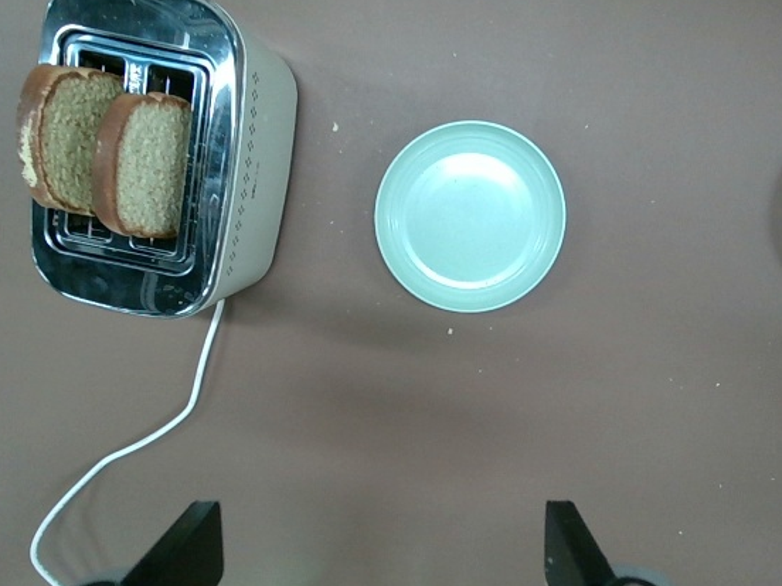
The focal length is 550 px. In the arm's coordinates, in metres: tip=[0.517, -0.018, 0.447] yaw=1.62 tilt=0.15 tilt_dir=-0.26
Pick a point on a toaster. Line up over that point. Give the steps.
Toaster: pixel (167, 40)
Going straight down, the gripper lands at: (428, 269)
Gap right in the image ≈ -0.180 m
Gap up in the image ≈ 0.199 m
Image right, in the arm's axes = (cos(yaw), sin(yaw)) = (cos(1.62), sin(1.62)) = (-0.049, 0.999)
Image up, in the arm's axes = (-sin(yaw), cos(yaw)) = (-0.999, -0.049)
Move = gap right × image right + gap up × image up = -0.180 × (-0.049, 0.999) + 0.199 × (-0.999, -0.049) = (-0.190, -0.190) m
New position = tip + move = (0.517, -0.018) + (-0.190, -0.190) = (0.327, -0.208) m
Length of the move = √((-0.190)² + (-0.190)²) = 0.269 m
Lined up before moving (within 0.02 m)? 0.269 ≥ 0.02, so no
